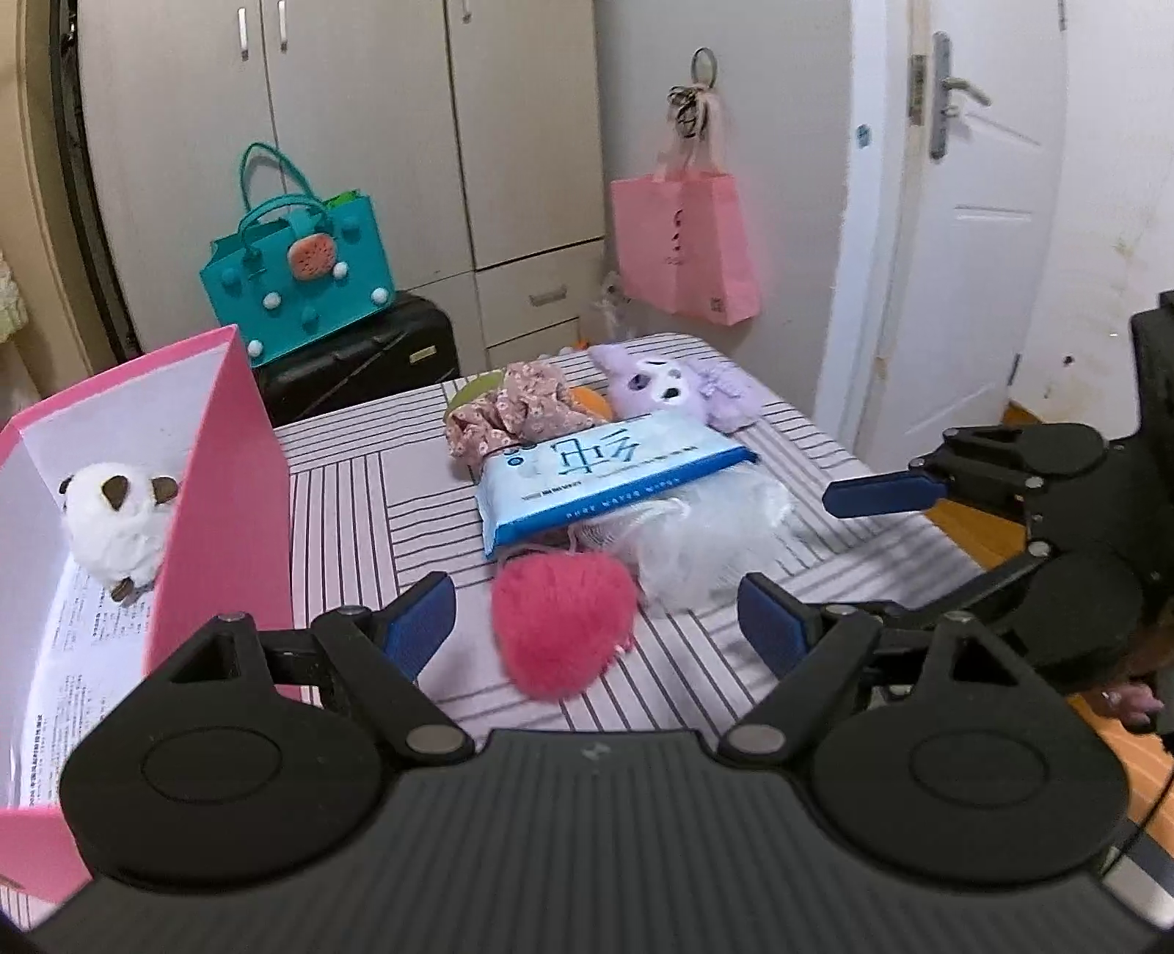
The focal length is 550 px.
### After applying np.flipud to the image, which would appear higher, the red pompom or the purple plush bunny?
[A] the red pompom
[B] the purple plush bunny
A

### If a function returns true when its first argument is farther from the camera, does `check(the purple plush bunny, the red pompom)` return true?
[A] no
[B] yes
B

### Going from the top of the image toward the bottom, which do you get to later: the red pompom or the purple plush bunny?
[A] the red pompom
[B] the purple plush bunny
A

